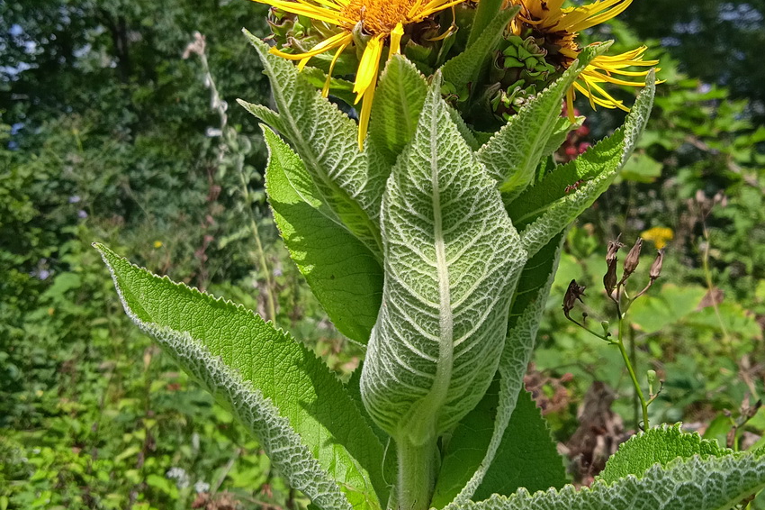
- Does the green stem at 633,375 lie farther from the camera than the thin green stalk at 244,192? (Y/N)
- N.
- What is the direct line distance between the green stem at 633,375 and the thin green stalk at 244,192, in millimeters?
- Approximately 425 millimeters.
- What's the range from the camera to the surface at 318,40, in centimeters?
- Approximately 30.3 centimeters.
